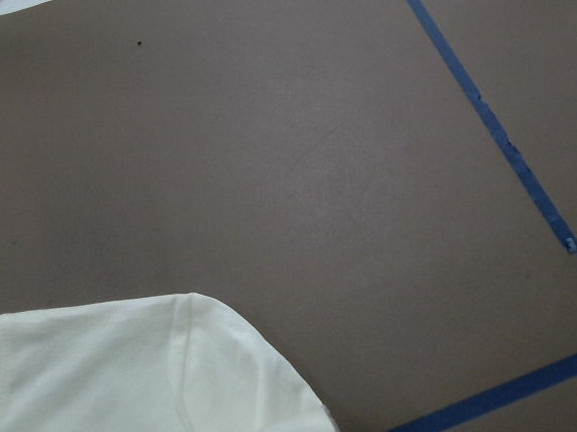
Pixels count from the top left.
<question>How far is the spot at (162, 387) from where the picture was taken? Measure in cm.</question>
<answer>26.2 centimetres or so.</answer>
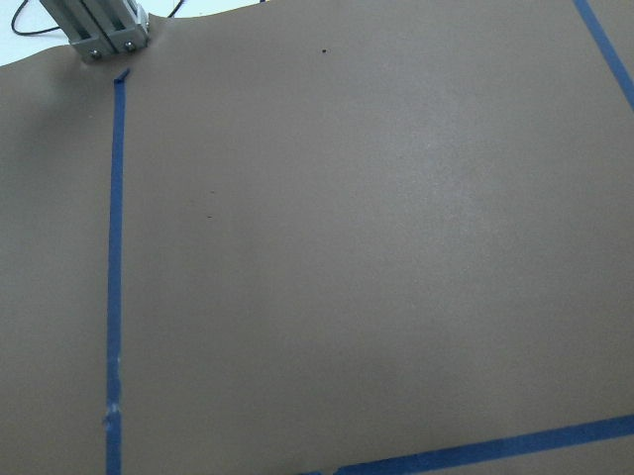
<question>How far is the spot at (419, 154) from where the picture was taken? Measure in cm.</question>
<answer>34.2 centimetres or so.</answer>
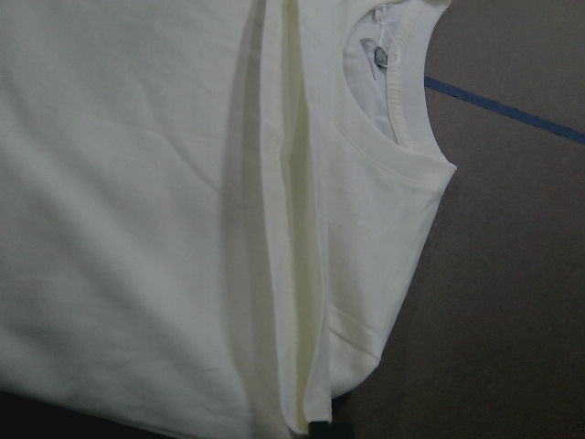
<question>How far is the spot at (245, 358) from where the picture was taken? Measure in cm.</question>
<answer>20.5 centimetres or so.</answer>
